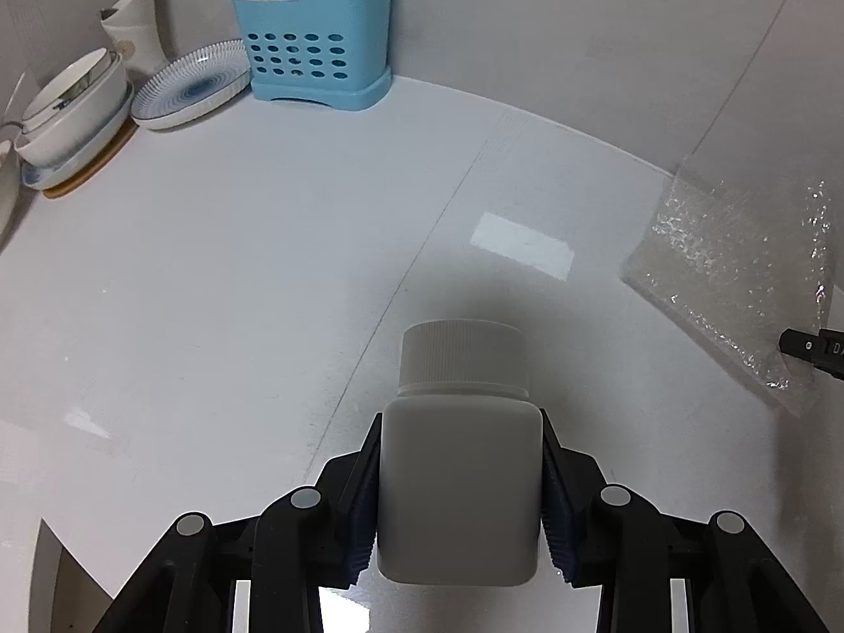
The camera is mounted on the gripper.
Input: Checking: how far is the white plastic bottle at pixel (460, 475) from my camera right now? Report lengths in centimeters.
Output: 9.2 centimeters
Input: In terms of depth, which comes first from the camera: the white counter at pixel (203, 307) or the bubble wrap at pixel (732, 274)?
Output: The white counter
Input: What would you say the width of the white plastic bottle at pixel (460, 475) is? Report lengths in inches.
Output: 1.6 inches
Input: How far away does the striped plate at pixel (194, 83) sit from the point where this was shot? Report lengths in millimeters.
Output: 350 millimeters
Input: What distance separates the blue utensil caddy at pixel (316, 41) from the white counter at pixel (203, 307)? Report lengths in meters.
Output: 0.254 meters
